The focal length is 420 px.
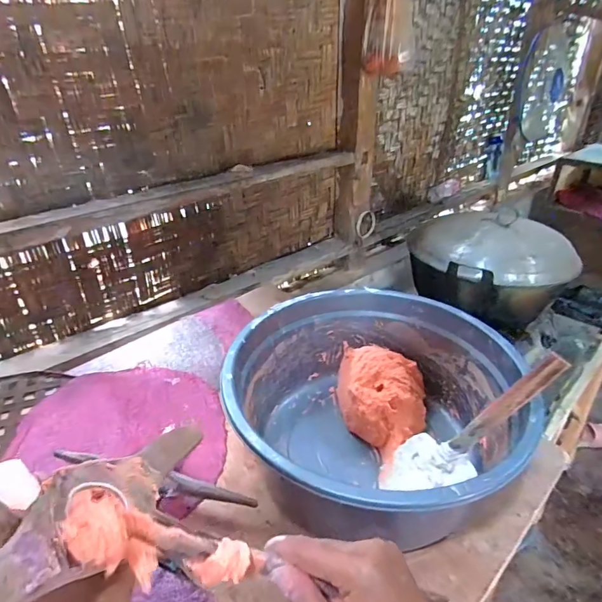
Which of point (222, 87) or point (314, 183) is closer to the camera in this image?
point (222, 87)

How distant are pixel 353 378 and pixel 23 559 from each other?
531 mm

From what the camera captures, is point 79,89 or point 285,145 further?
point 285,145

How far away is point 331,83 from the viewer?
1.18 metres

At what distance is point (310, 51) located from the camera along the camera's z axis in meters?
1.10

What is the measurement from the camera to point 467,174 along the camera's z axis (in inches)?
75.63

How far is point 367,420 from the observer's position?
2.140ft

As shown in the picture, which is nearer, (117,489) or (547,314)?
(117,489)

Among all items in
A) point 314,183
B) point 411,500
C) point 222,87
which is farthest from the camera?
point 314,183

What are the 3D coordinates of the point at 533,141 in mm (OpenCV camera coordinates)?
(1230, -843, 2217)

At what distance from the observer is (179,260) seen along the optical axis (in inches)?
42.41

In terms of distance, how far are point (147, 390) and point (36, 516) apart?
54.9cm

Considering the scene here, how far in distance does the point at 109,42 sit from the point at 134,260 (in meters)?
0.45

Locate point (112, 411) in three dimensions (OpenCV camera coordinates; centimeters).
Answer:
(-31.9, 18.7, 70.8)

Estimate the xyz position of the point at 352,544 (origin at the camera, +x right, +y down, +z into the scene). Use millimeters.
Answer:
(34, 161, 276)

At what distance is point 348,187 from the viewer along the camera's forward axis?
131.4 cm

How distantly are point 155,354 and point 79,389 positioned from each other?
155 mm

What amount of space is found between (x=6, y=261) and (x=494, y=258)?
1.12 m

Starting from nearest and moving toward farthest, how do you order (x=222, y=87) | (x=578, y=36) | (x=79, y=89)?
1. (x=79, y=89)
2. (x=222, y=87)
3. (x=578, y=36)

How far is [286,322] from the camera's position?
71.6 centimetres

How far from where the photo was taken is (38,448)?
2.076 feet

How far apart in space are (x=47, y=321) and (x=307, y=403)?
24.01 inches

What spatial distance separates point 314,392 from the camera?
0.78m
